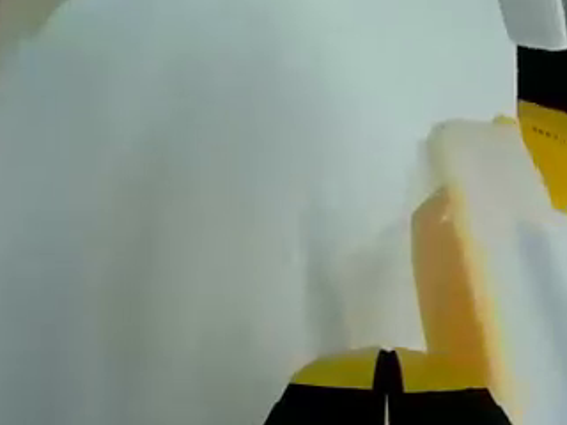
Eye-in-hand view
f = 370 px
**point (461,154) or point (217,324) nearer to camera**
point (217,324)

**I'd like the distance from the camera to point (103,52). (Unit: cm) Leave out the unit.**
25.6

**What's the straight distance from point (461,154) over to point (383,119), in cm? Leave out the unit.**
6.1

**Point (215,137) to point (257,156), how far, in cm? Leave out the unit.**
3.0

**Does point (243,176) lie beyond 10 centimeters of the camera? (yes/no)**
Yes.

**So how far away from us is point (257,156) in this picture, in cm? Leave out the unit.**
21.5

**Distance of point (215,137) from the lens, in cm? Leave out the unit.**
21.9

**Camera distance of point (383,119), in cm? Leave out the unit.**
24.6

